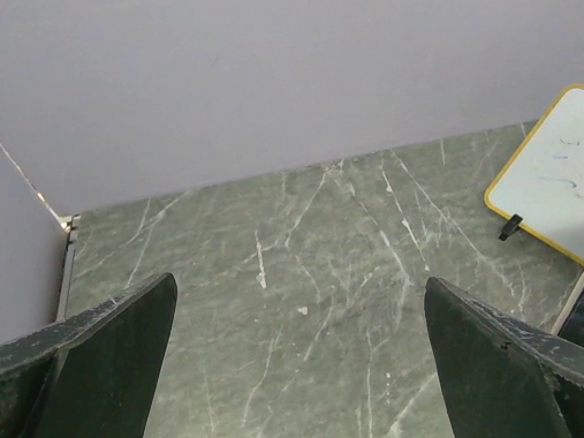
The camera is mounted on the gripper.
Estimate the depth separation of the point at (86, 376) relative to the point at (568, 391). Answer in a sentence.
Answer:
That's about 0.028 meters.
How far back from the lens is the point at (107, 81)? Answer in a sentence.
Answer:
I'd say 0.597 meters.
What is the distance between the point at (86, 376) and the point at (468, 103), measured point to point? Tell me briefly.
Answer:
Around 0.761 meters, point to point.
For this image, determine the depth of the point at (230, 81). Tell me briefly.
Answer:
About 0.632 meters from the camera.
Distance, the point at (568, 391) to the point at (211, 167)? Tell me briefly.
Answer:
Around 0.707 meters, point to point.
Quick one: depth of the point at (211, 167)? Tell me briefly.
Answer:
Maybe 0.742 meters.
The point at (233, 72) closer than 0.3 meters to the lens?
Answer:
nope
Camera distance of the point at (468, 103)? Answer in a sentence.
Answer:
Its depth is about 0.739 meters.
